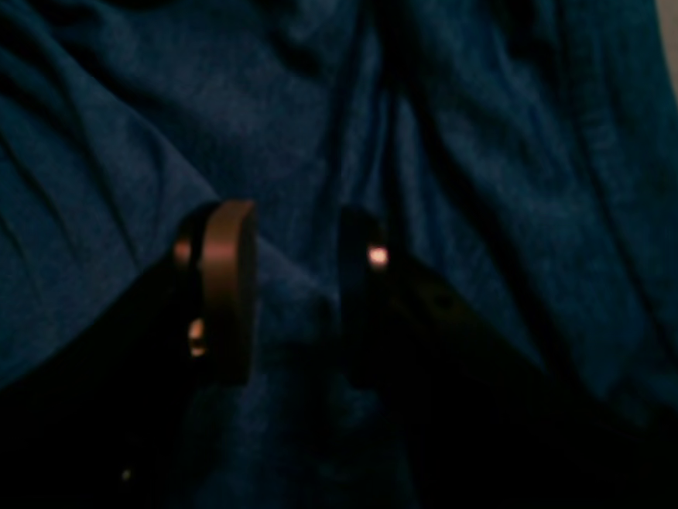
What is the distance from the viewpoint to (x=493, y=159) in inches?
5.13

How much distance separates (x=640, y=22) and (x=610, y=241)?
6.1cm

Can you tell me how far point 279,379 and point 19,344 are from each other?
128mm

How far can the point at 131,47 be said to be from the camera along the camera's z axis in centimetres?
17.5

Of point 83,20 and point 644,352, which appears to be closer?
point 644,352

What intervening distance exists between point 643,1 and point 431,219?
0.082 m

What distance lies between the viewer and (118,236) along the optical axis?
6.56 inches

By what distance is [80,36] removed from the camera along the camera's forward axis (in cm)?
18.2

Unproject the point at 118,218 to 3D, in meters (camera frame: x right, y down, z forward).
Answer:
(-0.091, -0.015, 0.167)

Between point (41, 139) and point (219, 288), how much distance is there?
0.166 metres

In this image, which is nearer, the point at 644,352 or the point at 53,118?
the point at 644,352

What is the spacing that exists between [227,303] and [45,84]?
179 millimetres

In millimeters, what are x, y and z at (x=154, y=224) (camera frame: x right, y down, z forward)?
(-73, -12, 161)

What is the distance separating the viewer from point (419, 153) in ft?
0.455

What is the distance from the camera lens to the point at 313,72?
15.3 cm

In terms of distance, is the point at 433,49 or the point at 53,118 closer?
the point at 433,49

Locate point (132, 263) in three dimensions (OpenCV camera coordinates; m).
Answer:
(-0.084, 0.003, 0.164)

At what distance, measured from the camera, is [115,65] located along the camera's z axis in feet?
0.575

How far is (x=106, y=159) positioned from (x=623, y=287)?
186 millimetres

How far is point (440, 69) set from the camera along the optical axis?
0.430 feet

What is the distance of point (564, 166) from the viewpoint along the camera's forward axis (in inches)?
5.08
